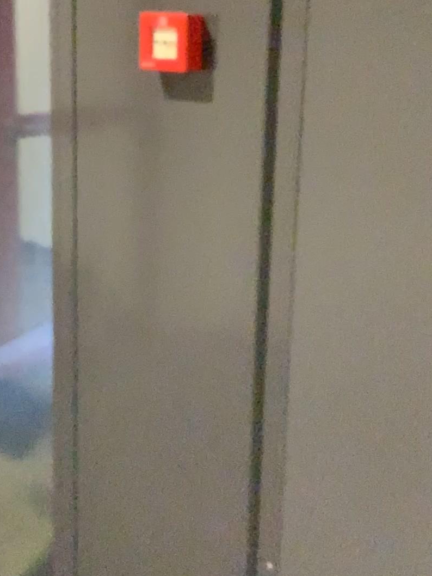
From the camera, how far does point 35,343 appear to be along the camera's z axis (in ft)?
11.5

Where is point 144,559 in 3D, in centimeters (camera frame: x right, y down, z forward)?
(-13, 49, 166)

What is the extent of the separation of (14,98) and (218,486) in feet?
7.26

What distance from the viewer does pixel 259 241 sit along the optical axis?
135 centimetres

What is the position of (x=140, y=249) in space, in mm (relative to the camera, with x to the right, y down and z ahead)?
(-126, -64, 1481)

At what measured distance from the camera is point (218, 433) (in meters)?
1.49

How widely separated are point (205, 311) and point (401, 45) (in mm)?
523

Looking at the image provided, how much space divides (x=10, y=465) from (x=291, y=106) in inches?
45.5

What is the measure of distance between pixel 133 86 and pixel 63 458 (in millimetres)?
744

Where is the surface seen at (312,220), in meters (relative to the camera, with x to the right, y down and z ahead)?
(0.14, -0.10, 1.32)

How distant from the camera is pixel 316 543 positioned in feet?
4.80

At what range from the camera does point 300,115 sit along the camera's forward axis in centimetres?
129

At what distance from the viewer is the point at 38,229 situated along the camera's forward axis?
11.5 feet

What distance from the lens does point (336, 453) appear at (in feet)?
4.60

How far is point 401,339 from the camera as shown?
1.30 metres

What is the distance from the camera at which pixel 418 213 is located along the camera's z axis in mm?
1232
